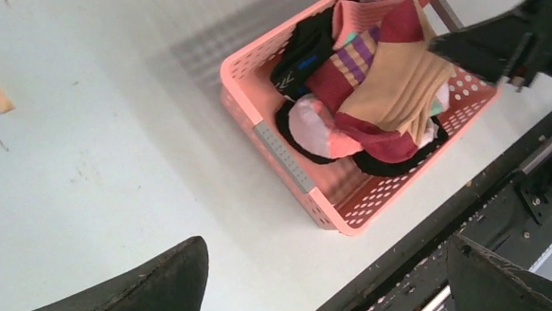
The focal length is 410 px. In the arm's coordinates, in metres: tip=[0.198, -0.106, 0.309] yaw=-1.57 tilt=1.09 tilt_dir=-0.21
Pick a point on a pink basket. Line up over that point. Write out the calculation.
Pink basket: pixel (344, 195)
Spot straight below the gripper: (221, 260)
Offset right in the image ≈ 0.141 m
Offset up in the image ≈ 0.077 m
Image right, in the arm's axes = (cos(yaw), sin(yaw)) = (cos(-1.57), sin(-1.57)) = (0.001, -1.000)
Image up, in the arm's axes = (-sin(yaw), cos(yaw)) = (1.000, 0.001)
Move = offset right × image right + offset up × image up = 0.141 × (0.001, -1.000) + 0.077 × (1.000, 0.001) = (0.077, -0.141) m
Target = tip + move = (0.198, -0.106) + (0.077, -0.141) = (0.275, -0.247) m
Distance to move = √(0.077² + (-0.141)²) = 0.161 m
Lined up before moving (within 0.02 m)? 0.161 ≥ 0.02, so no
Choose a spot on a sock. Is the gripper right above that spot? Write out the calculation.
Sock: pixel (307, 50)
Spot straight below the gripper: (221, 260)
Offset right in the image ≈ 0.072 m
Offset up in the image ≈ 0.217 m
Image right, in the arm's axes = (cos(yaw), sin(yaw)) = (cos(-1.57), sin(-1.57)) = (0.001, -1.000)
Image up, in the arm's axes = (-sin(yaw), cos(yaw)) = (1.000, 0.001)
Move = offset right × image right + offset up × image up = 0.072 × (0.001, -1.000) + 0.217 × (1.000, 0.001) = (0.217, -0.072) m
Target = tip + move = (0.198, -0.106) + (0.217, -0.072) = (0.415, -0.178) m
Distance to move = √(0.217² + (-0.072)²) = 0.229 m
Lined up (within 0.02 m)? 0.229 ≥ 0.02, so no
